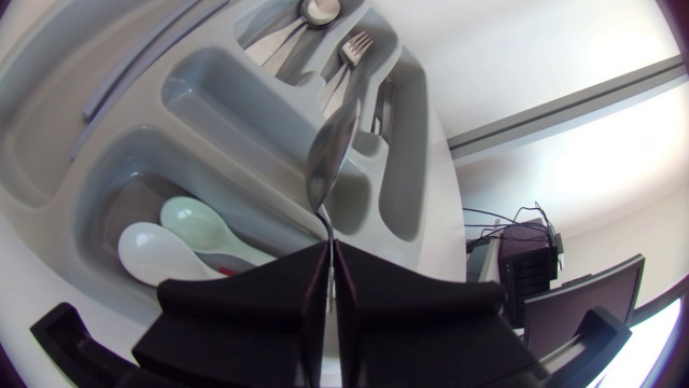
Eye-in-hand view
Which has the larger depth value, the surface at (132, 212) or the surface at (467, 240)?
the surface at (467, 240)
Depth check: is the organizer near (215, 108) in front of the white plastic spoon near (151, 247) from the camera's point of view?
no
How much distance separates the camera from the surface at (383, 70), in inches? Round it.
10 in
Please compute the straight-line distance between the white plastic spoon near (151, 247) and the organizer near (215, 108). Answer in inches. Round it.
3 in
